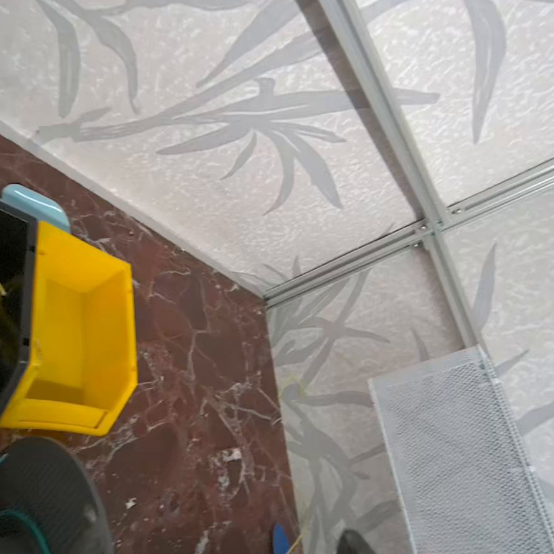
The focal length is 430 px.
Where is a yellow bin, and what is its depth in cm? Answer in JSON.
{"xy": [80, 378], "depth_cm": 49.5}
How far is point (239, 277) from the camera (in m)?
0.912
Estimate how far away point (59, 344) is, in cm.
48.9
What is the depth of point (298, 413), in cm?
92.1
